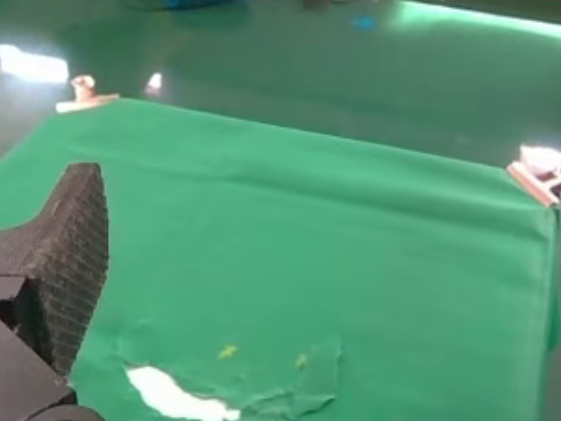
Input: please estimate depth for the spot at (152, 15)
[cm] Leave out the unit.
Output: 308.2
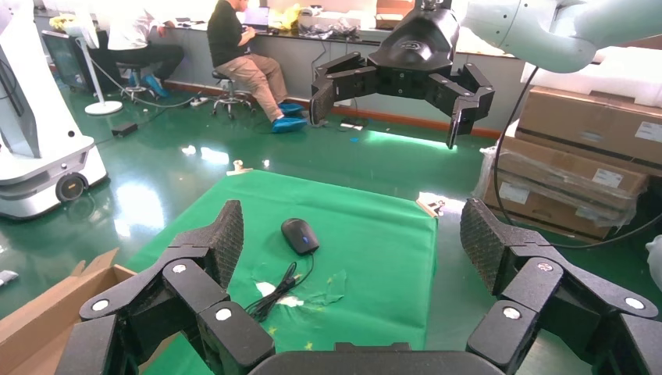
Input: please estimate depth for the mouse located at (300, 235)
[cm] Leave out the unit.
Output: 71.4
